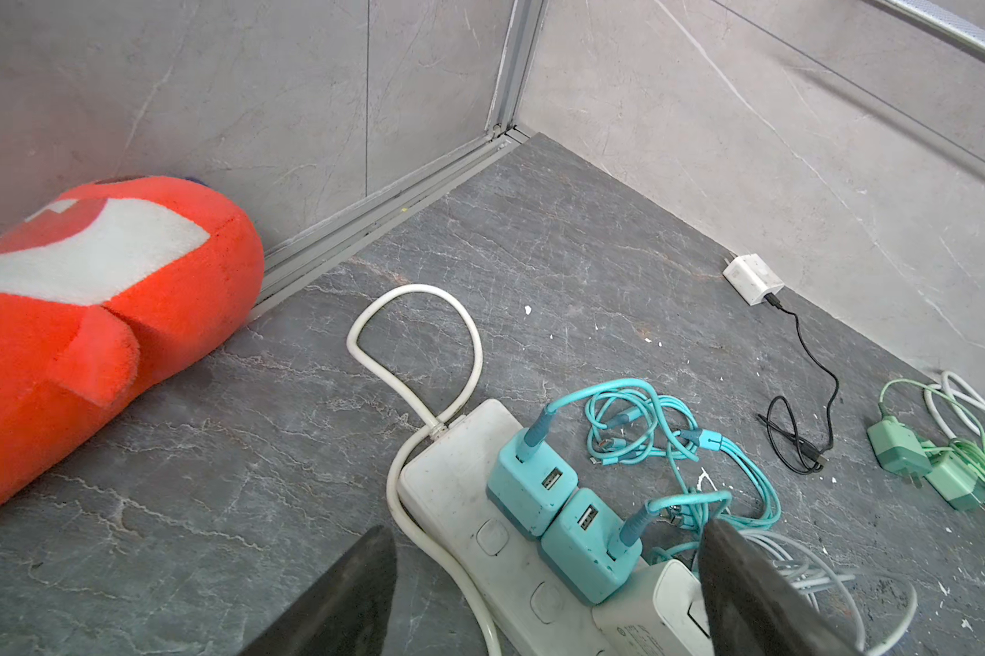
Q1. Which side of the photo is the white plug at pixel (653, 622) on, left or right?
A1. right

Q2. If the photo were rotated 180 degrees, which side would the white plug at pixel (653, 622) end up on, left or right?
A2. left

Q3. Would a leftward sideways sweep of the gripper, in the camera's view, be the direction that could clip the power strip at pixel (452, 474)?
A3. yes

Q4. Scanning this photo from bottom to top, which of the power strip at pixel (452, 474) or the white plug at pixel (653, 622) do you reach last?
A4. the power strip

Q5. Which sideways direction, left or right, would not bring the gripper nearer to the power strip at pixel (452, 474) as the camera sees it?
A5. right

